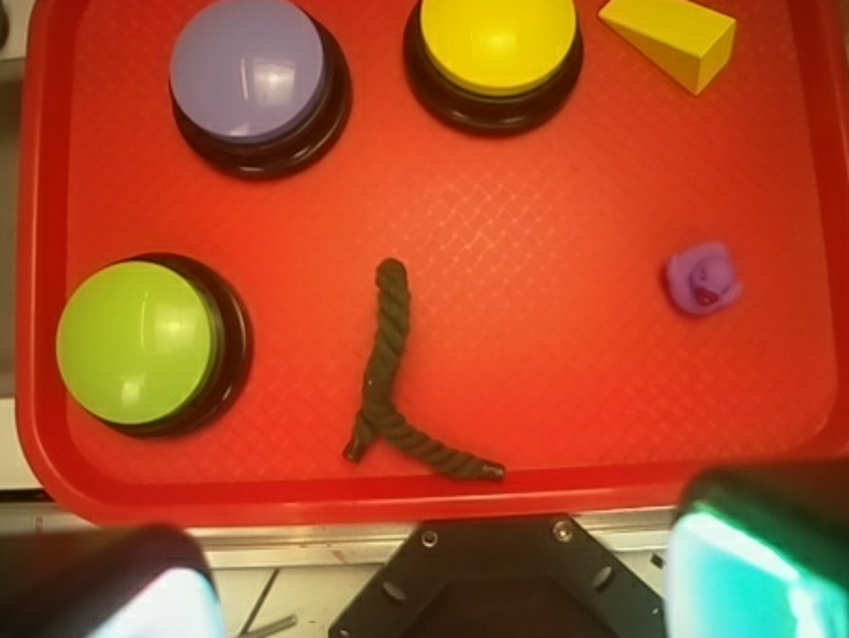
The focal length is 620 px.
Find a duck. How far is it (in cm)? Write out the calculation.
Position in the image: (705, 280)
Edge pixels: (689, 247), (712, 313)
Size in pixels = √((712 − 689)² + (313 − 247)²) = 70 px
Physical size ≈ 3.6 cm
Distance = focal length × physical size / size in pixels = 620 × 3.6 / 70 = 31.9 cm
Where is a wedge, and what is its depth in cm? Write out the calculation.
Position in the image: (671, 32)
Edge pixels: (646, 57), (692, 2)
Size in pixels = √((692 − 646)² + (57 − 2)²) = 72 px
Physical size ≈ 3.8 cm
Distance = focal length × physical size / size in pixels = 620 × 3.8 / 72 = 32.7 cm
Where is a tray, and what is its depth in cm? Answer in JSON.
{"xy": [540, 466], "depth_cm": 31.3}
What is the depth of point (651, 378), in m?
0.319
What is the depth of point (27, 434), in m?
0.295
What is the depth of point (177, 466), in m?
0.311
